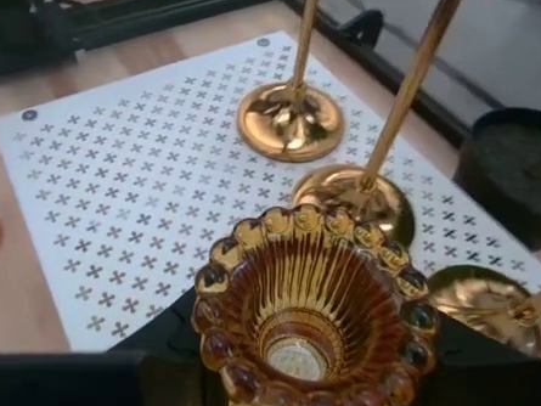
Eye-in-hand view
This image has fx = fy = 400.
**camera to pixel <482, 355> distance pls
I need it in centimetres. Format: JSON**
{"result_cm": 5.8}

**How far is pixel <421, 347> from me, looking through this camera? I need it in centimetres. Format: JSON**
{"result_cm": 6.2}

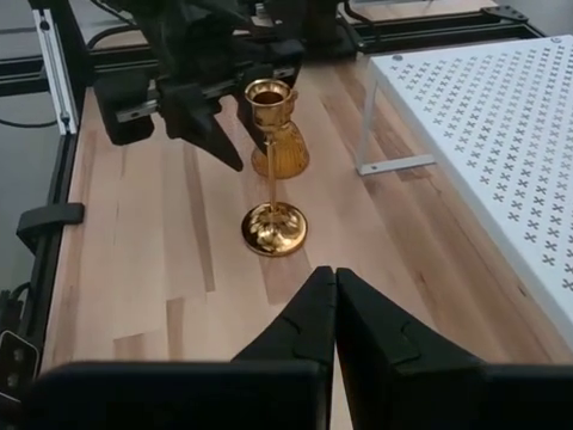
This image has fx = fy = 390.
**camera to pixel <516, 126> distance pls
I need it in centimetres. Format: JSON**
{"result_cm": 28.2}

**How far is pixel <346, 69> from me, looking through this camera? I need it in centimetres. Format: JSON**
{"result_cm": 59.8}

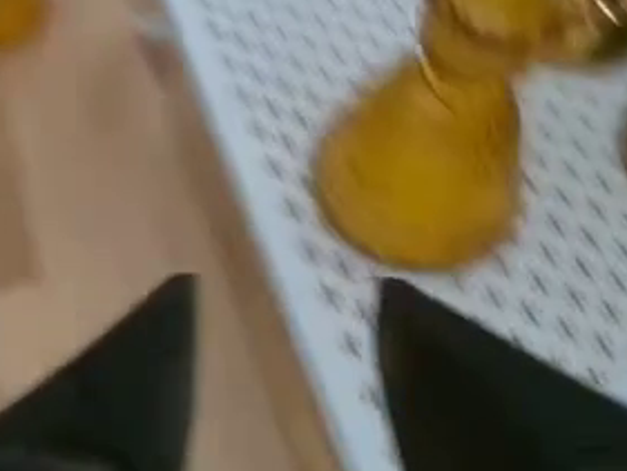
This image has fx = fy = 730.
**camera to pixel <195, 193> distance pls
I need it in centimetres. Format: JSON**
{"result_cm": 38.8}

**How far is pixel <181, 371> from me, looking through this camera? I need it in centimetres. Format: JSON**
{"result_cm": 8.9}

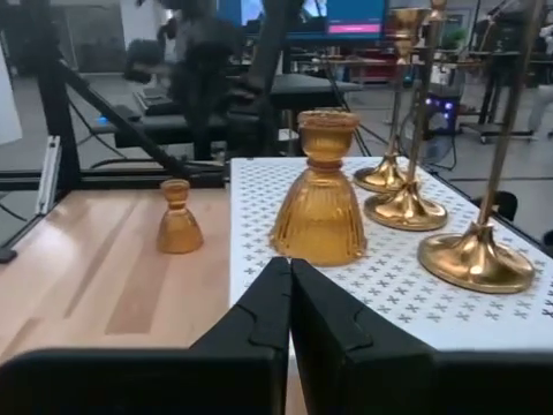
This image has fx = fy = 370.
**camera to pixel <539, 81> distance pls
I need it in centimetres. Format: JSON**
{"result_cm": 425.3}

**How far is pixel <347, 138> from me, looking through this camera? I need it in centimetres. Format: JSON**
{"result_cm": 23.5}

